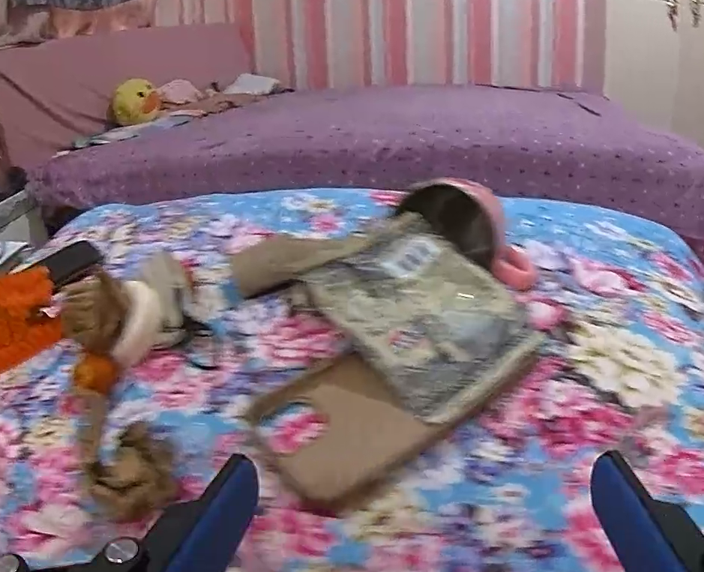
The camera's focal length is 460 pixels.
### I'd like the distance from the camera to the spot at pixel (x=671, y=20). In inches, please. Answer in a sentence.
Along the camera's viewing axis, the spot at pixel (x=671, y=20) is 62.2 inches out.

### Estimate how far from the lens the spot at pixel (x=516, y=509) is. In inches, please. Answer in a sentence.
The image puts the spot at pixel (x=516, y=509) at a depth of 6.2 inches.

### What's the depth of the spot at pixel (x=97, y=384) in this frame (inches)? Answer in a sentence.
The image puts the spot at pixel (x=97, y=384) at a depth of 9.5 inches.

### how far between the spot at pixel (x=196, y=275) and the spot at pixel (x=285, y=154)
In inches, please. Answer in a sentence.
Measured in 3D, the distance from the spot at pixel (x=196, y=275) to the spot at pixel (x=285, y=154) is 29.0 inches.

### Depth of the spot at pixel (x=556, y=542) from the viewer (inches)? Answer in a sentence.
From the viewpoint of this photo, the spot at pixel (x=556, y=542) is 5.5 inches away.

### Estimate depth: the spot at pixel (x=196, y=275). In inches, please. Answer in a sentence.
In camera coordinates, the spot at pixel (x=196, y=275) has a depth of 15.0 inches.

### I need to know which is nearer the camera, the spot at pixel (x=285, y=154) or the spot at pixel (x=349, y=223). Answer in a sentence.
Of the spot at pixel (x=285, y=154) and the spot at pixel (x=349, y=223), the shallower in depth is the spot at pixel (x=349, y=223).

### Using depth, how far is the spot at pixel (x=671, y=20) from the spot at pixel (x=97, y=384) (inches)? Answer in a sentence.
Measured in 3D, the distance from the spot at pixel (x=671, y=20) to the spot at pixel (x=97, y=384) is 100.1 inches.

